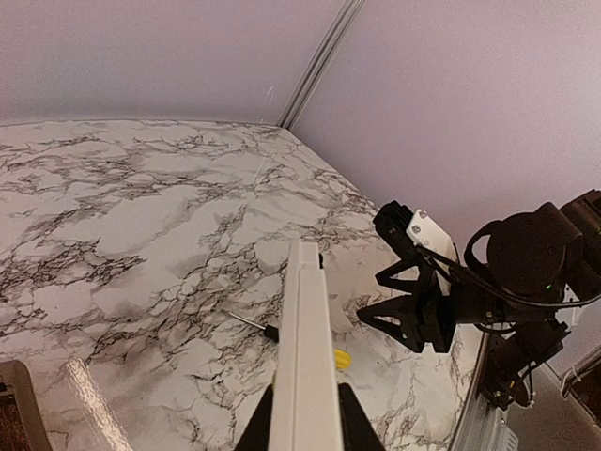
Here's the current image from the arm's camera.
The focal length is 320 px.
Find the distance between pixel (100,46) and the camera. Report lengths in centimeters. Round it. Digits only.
38
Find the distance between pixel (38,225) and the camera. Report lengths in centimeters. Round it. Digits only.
25
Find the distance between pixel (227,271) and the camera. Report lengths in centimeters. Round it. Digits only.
35
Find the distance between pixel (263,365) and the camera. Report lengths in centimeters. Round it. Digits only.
28
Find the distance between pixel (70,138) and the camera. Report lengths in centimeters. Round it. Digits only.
38
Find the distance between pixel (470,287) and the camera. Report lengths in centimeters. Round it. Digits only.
25
